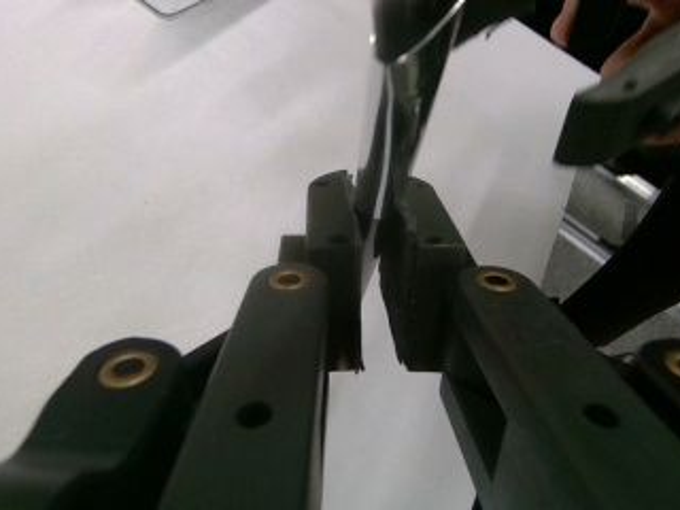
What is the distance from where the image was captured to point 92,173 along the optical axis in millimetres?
217

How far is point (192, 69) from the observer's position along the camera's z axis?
0.891 feet

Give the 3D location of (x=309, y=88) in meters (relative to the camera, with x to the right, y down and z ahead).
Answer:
(-0.020, -0.108, 0.299)

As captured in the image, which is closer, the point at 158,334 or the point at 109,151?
the point at 158,334

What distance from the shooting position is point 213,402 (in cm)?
5.5

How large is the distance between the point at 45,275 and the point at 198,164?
0.089 metres

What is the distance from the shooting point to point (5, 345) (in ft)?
0.562

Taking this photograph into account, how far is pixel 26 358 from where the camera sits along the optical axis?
0.564ft

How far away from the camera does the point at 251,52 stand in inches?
11.71

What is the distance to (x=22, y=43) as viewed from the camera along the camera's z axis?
0.240 m

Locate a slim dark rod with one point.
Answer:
(400, 117)

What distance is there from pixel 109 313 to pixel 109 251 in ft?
0.095

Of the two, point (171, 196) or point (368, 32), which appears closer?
point (171, 196)

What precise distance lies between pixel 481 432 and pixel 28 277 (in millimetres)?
186

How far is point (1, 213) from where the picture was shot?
19.4cm

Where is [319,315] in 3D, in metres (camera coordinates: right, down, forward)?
(-0.003, 0.009, 0.072)

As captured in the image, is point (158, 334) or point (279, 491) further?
point (158, 334)

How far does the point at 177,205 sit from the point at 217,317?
0.061 meters
